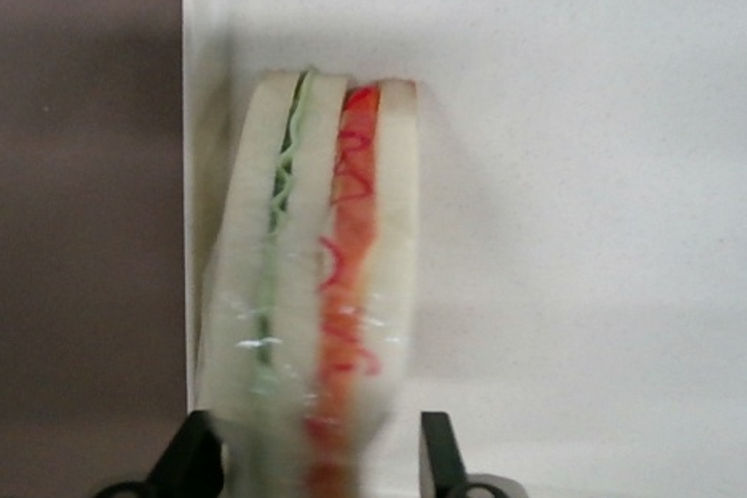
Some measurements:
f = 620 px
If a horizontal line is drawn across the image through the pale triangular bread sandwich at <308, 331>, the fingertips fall below it.
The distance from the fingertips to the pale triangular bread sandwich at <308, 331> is 4.2 centimeters.
